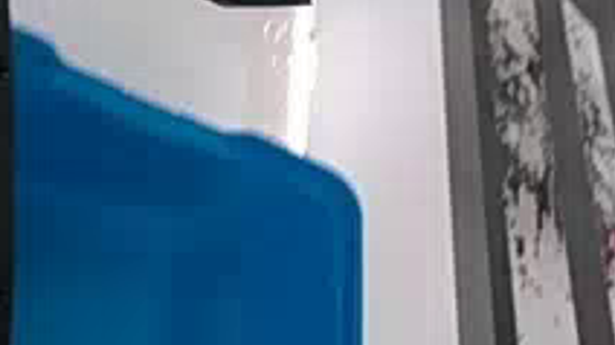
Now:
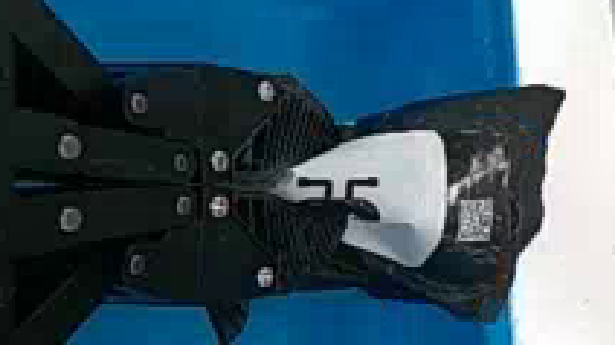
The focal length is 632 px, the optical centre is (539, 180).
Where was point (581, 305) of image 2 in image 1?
out of view
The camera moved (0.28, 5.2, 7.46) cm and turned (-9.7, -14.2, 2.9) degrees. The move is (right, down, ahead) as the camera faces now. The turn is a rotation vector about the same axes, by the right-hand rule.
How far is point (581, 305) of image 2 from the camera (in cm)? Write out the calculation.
Same point in image 1: out of view, so can't triangulate
Depth by eye ~ 37.8 cm
